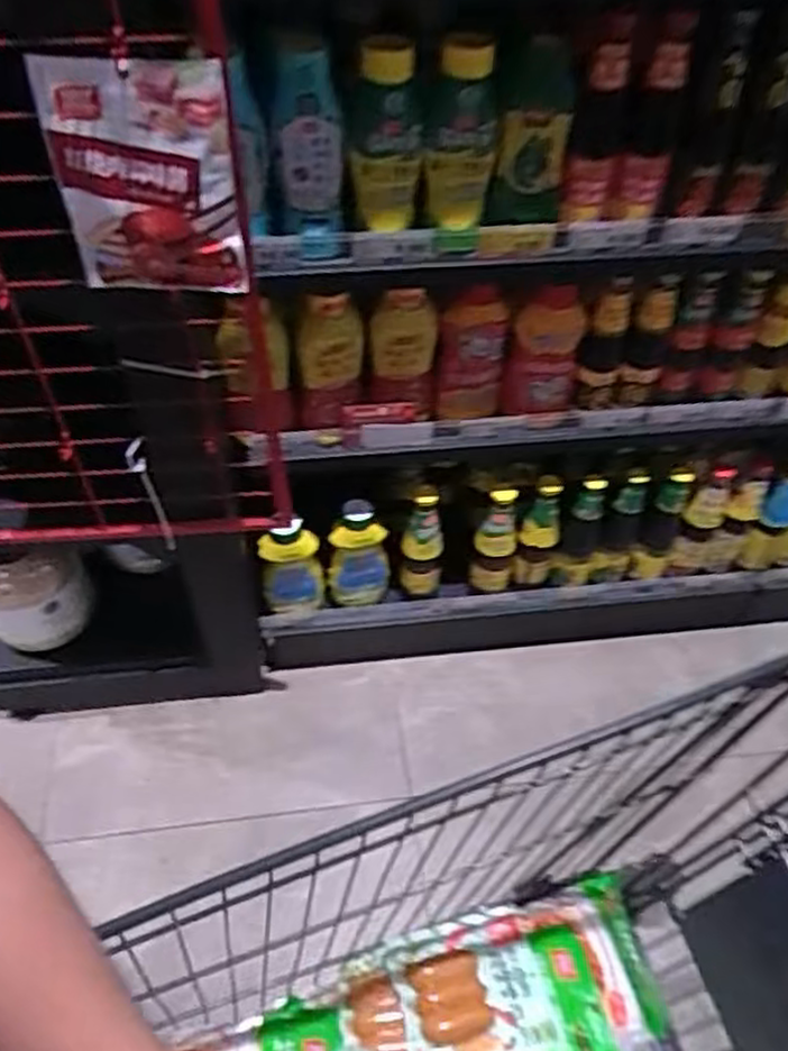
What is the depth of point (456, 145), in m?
0.834
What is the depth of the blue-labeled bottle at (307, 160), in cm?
85.6
